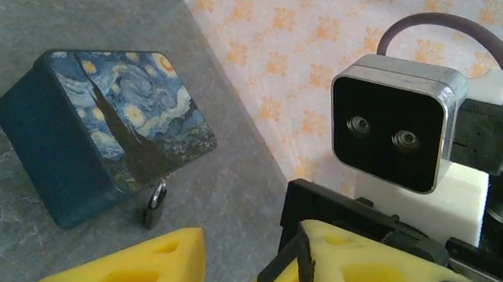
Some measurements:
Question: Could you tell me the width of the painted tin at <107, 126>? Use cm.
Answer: Probably around 18.3 cm.

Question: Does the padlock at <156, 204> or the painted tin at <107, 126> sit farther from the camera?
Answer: The padlock.

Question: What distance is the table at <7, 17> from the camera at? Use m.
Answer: Roughly 0.373 m.

